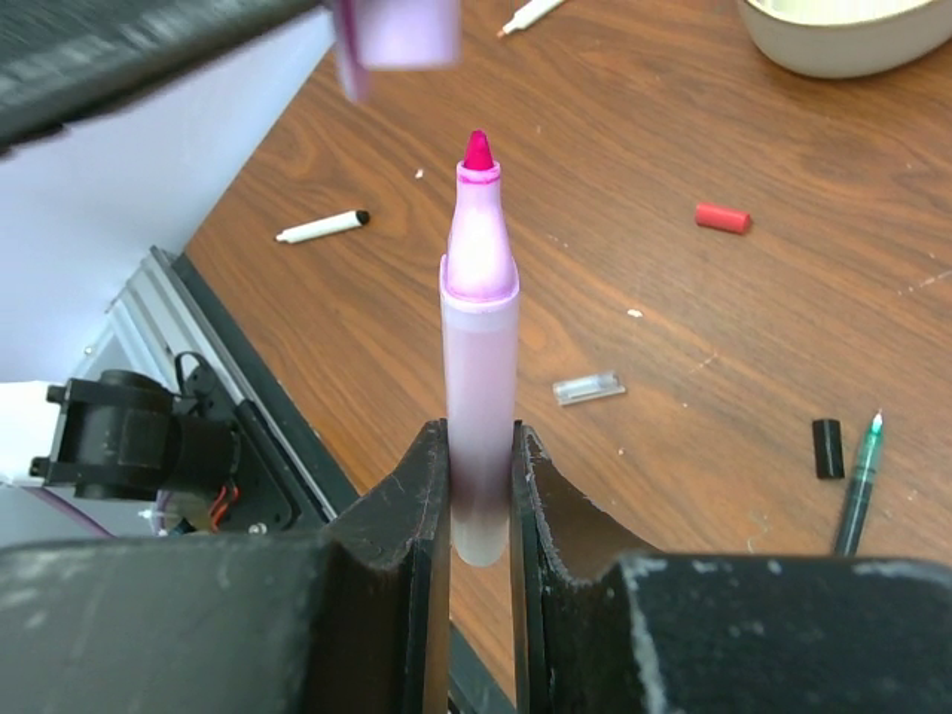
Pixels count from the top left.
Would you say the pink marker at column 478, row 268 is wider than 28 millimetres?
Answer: No
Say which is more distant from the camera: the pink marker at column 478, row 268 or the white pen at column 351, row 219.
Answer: white pen
